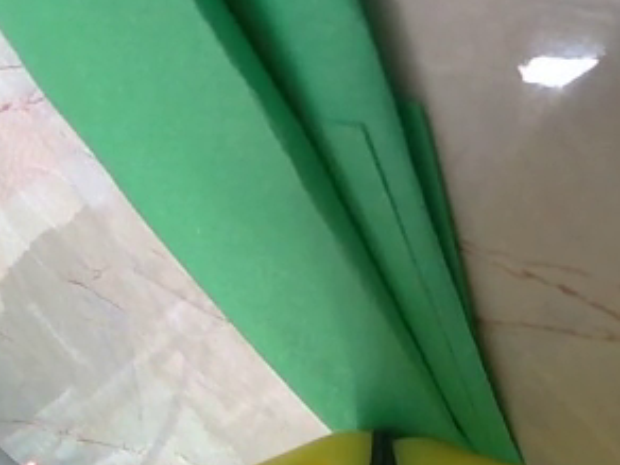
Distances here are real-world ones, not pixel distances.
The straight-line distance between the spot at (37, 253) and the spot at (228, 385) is 51 millimetres.
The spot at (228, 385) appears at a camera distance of 123 millimetres.
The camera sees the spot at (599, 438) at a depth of 69 millimetres.
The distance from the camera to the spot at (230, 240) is 83 millimetres.
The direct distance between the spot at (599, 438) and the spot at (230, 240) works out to 39 millimetres.
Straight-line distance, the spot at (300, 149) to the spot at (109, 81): 23 millimetres.
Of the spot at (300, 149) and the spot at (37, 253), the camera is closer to the spot at (300, 149).
